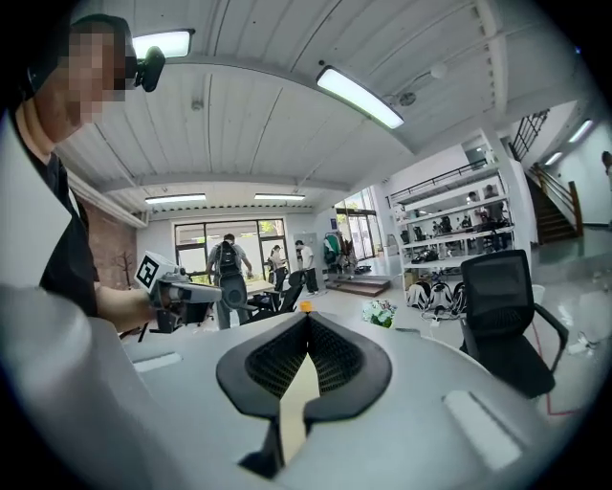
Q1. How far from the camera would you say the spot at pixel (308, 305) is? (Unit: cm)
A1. 254.9 cm

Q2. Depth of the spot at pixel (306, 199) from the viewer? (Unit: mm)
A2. 4663 mm

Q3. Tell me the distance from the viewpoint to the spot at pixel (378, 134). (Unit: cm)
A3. 191.7 cm

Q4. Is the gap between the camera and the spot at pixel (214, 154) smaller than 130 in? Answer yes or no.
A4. Yes

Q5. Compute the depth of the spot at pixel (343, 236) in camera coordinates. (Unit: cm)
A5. 560.4 cm

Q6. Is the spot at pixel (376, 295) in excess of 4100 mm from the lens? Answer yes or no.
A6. No

